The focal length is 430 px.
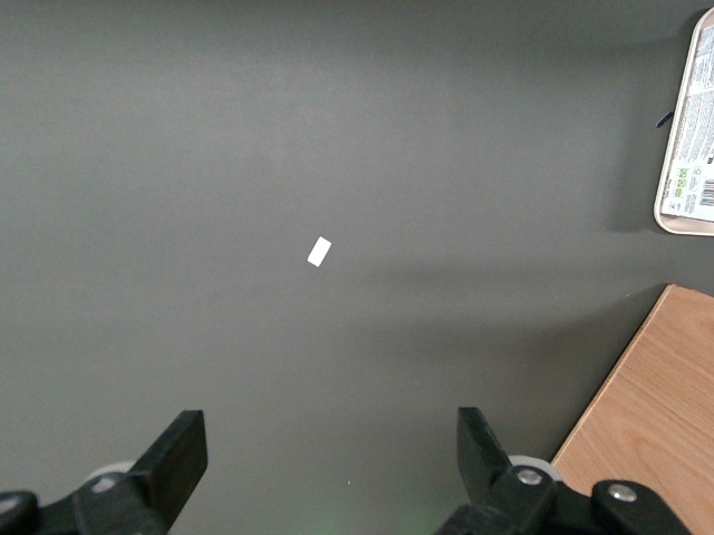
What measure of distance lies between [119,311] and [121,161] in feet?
0.655

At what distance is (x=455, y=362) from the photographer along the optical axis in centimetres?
60.9

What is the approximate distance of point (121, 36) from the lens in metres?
0.494

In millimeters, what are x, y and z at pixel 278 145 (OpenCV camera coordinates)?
(-100, -157, 529)

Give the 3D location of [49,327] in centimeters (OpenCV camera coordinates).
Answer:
(-42.4, 7.3, 58.6)

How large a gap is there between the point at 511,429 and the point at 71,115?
0.724m

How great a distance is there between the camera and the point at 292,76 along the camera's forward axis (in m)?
0.508

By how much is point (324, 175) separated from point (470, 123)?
189 millimetres

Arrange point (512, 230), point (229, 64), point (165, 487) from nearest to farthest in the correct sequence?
point (165, 487) < point (229, 64) < point (512, 230)

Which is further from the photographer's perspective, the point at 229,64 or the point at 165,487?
the point at 229,64

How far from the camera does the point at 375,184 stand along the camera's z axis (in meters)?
0.542

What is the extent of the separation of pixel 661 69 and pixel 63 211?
2.454ft

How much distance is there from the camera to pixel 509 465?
0.103 meters

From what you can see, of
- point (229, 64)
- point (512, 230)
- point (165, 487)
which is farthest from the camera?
point (512, 230)

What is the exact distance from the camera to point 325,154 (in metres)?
0.532

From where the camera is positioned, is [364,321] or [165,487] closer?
[165,487]

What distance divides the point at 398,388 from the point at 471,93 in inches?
15.82

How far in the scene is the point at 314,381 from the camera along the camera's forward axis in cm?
61.5

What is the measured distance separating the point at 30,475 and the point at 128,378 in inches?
9.39

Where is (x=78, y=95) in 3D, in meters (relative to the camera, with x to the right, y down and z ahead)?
(-0.335, -0.212, 0.512)

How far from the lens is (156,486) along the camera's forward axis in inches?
4.20

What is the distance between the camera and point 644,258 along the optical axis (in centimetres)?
56.5

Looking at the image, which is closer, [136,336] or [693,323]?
[693,323]
